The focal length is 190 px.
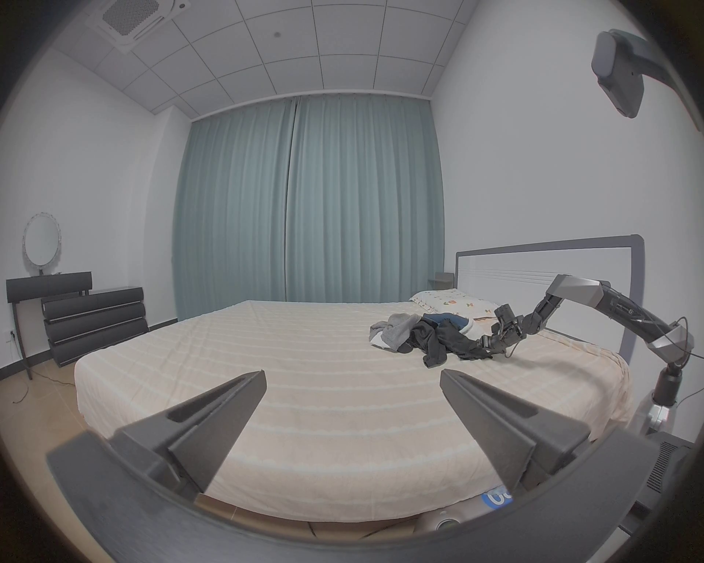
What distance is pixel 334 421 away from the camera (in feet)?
1.121

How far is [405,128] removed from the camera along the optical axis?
181.0 cm

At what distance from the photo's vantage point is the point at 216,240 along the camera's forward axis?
1895mm

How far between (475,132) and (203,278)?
10.319 ft

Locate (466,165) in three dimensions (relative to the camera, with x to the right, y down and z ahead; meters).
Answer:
(1.016, -1.019, 1.355)

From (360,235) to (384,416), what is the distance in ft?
5.676

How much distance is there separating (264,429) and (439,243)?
2.124 meters

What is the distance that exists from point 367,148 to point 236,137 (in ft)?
5.393

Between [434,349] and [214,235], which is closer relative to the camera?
[434,349]

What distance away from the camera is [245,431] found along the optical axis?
28.2 centimetres

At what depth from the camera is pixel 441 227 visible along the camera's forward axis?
192.7cm

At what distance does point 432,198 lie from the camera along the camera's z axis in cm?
189.6

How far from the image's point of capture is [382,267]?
1945 millimetres

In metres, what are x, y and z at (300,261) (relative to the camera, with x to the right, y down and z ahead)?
(-0.524, -0.206, 1.921)

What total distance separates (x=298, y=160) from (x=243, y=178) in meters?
0.677

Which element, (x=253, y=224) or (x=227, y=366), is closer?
(x=227, y=366)

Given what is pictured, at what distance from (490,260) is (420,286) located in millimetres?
887

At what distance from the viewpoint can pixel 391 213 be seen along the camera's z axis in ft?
6.232

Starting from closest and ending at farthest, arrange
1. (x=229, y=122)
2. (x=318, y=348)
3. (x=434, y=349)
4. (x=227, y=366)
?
(x=227, y=366) < (x=434, y=349) < (x=318, y=348) < (x=229, y=122)

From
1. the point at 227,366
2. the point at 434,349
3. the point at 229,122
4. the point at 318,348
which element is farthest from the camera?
the point at 229,122

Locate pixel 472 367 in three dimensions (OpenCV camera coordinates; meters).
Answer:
(0.391, 0.280, 0.516)

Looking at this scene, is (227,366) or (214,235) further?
(214,235)

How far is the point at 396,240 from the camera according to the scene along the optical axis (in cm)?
192.5
